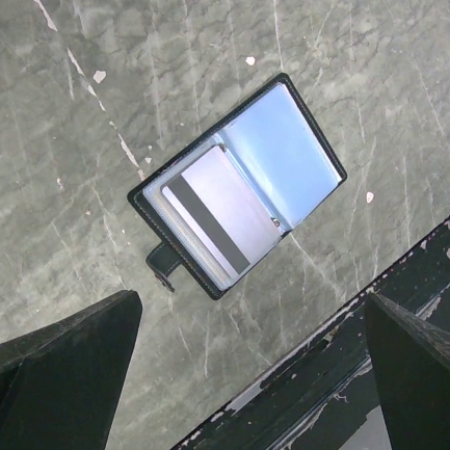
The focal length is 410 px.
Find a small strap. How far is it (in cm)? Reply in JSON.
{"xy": [162, 259], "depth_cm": 29.3}
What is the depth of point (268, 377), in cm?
34.7
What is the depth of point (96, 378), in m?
0.113
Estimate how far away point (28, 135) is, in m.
0.248
